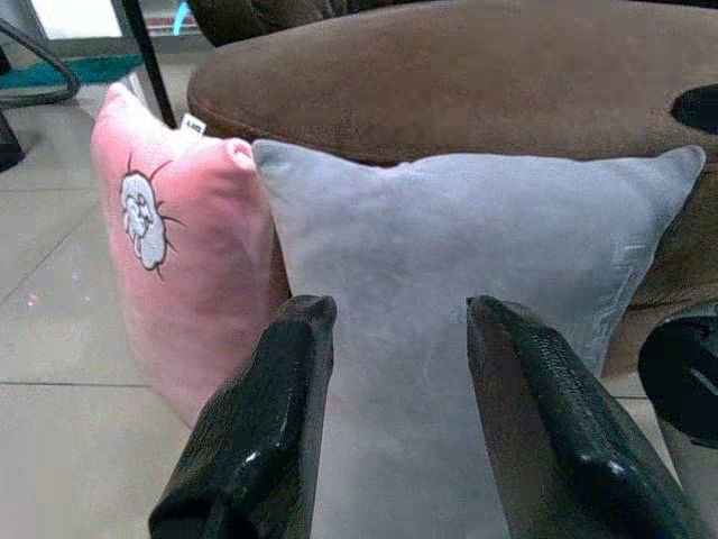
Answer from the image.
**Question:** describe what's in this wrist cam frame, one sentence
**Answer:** Two black gripper fingers are in front of a grey pillow, with a pink pillow beside it and brown upholstered furniture behind, on a tiled floor.

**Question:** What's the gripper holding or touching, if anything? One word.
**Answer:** Unclear

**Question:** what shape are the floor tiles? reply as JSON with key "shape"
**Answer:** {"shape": "rectangular"}

**Question:** Depth-wise, pixel column 9, row 464 or pixel column 578, row 148: which comes first?
**Answer:** pixel column 578, row 148

**Question:** i need the depth for pixel column 198, row 328
**Answer:** 422 mm

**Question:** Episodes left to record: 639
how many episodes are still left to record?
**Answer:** 639 episodes left

**Question:** Tell which is farther away: the grey pillow near column 450, row 246 or pixel column 661, row 331.
**Answer:** pixel column 661, row 331

